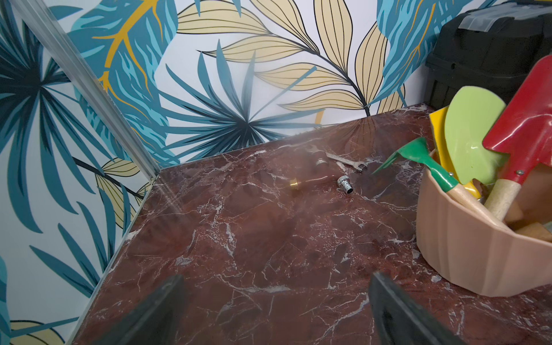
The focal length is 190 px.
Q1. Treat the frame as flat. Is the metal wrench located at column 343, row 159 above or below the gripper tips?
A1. In the frame, the metal wrench located at column 343, row 159 is above the gripper tips.

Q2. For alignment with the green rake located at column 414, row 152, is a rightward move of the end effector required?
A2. Yep

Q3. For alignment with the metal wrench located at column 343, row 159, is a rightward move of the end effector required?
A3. Yep

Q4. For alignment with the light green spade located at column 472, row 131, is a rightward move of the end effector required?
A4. Yep

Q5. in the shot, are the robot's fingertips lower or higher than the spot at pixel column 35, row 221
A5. In the shot, the robot's fingertips appear lower than the spot at pixel column 35, row 221.

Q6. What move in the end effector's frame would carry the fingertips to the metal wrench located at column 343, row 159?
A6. Shift 14.8 centimetres to the right, 8.2 centimetres down and 32.7 centimetres forward.

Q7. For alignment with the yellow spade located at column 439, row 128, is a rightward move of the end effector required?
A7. Yep

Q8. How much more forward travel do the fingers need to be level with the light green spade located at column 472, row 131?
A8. The light green spade located at column 472, row 131: 15.0 centimetres.

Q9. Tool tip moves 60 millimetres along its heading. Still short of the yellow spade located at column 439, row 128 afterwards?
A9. Yep

